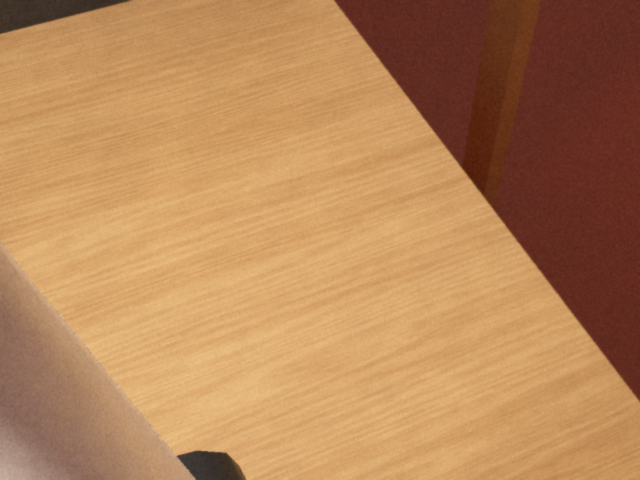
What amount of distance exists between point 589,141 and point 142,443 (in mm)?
1687

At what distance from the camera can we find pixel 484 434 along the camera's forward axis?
58.0cm

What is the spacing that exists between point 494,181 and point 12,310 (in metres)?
1.494

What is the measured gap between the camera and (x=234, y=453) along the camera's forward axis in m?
0.574

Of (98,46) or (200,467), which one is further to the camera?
(98,46)

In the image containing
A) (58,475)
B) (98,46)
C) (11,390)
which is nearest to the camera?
(11,390)

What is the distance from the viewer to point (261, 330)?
2.091ft

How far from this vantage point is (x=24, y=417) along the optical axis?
18.9 cm

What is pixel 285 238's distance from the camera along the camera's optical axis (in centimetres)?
69.5

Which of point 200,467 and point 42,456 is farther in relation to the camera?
point 200,467

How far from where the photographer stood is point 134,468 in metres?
0.246

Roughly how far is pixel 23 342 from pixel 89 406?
0.039 m

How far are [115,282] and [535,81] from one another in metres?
1.476

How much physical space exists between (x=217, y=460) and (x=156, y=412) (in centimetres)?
17.6

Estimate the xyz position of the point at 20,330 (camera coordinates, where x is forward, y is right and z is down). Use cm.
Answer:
(18.6, -6.7, 2.0)

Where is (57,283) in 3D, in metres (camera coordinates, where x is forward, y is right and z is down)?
(0.669, -0.212, 0.035)

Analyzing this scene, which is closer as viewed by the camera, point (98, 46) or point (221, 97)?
point (221, 97)

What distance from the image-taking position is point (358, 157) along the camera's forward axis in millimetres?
754

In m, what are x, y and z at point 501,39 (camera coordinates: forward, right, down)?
(1.387, 0.304, -0.335)

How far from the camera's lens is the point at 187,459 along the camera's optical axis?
41.8 cm

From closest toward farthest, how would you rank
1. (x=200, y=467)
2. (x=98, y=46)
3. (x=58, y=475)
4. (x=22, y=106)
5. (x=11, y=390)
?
(x=11, y=390)
(x=58, y=475)
(x=200, y=467)
(x=22, y=106)
(x=98, y=46)

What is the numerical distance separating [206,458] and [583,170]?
1.474m

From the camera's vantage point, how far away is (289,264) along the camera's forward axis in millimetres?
678
